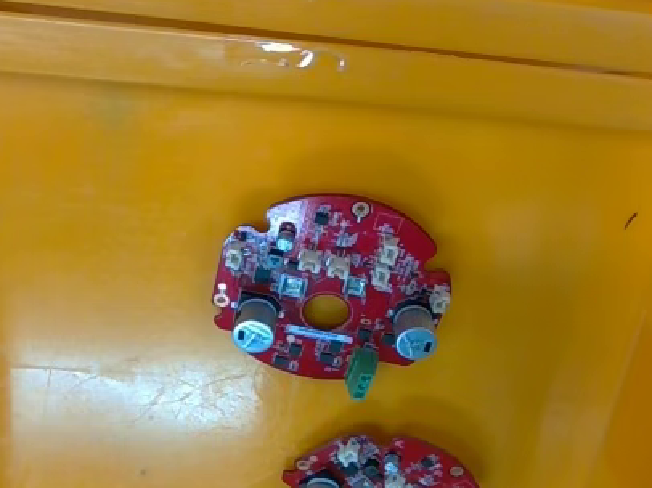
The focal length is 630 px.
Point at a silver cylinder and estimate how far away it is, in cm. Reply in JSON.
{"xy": [254, 326], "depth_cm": 24.1}
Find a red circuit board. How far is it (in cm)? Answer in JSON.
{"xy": [334, 235], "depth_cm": 23.7}
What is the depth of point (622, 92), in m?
0.171
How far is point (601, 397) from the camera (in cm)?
29.0
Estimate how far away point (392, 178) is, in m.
0.244
